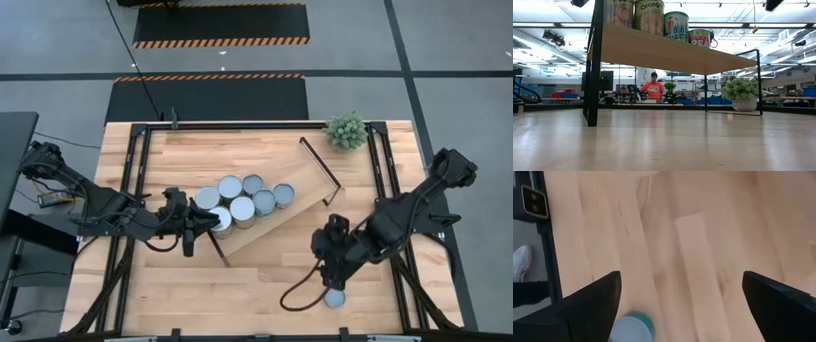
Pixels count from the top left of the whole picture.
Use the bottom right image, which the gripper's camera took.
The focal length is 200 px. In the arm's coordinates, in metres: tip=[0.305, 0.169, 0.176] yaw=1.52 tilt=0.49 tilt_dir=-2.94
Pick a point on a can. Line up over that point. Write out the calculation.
Can: pixel (630, 332)
Spot straight below the gripper: (689, 271)
Offset right in the picture: about -0.077 m
Offset up in the picture: about -0.080 m
Picture right, in the arm's axes = (cos(yaw), sin(yaw)) = (cos(1.52), sin(1.52)) = (0.051, 0.999)
Picture up, in the arm's axes = (-sin(yaw), cos(yaw)) = (-0.999, 0.051)
Move = offset right * picture right + offset up * picture up = -0.077 * (0.051, 0.999) + (-0.080) * (-0.999, 0.051) = (0.076, -0.081) m
Goal = tip + move = (0.305, 0.169) + (0.076, -0.081) = (0.381, 0.088) m
Distance to move = sqrt(0.076^2 + (-0.081)^2) = 0.111 m
Lined up before the move (within 0.02 m)? 0.111 >= 0.02, so no
